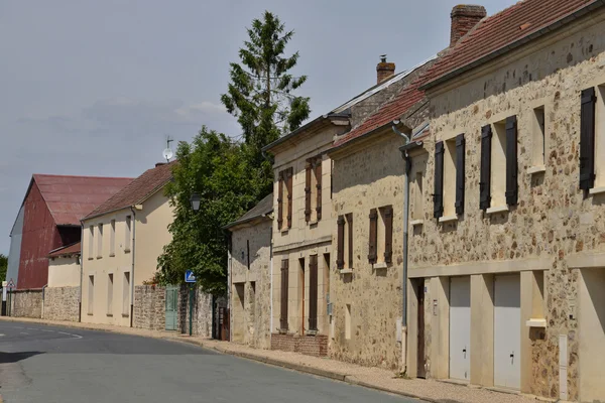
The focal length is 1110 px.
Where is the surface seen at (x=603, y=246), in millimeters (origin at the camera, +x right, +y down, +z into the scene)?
(4289, 639, 15844)

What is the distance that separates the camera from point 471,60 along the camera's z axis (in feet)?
68.2

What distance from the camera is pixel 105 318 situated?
186 ft

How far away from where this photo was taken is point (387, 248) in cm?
2488

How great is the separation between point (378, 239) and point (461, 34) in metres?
5.96

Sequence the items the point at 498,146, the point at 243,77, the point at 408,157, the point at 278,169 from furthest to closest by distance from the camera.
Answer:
the point at 243,77, the point at 278,169, the point at 408,157, the point at 498,146

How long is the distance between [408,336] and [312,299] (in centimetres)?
846

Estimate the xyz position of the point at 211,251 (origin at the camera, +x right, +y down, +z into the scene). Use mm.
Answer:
(-3354, 1835, 40875)

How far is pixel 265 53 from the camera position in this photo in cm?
5259

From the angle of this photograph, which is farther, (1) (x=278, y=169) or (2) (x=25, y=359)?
(1) (x=278, y=169)

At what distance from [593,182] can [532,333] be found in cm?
309

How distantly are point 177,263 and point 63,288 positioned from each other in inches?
852

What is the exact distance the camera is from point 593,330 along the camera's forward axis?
16.2 metres

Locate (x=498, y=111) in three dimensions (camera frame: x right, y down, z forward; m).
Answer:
(3.41, -1.57, 19.33)

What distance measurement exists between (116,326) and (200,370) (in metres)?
30.6

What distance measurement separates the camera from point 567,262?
16.8m

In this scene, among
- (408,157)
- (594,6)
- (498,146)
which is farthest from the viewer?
(408,157)

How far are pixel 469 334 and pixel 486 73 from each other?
193 inches

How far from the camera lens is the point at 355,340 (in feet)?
88.5

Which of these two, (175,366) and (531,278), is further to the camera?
(175,366)

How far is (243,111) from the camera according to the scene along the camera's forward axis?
51.8 meters

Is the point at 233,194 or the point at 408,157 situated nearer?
the point at 408,157

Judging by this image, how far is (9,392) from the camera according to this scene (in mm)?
17312
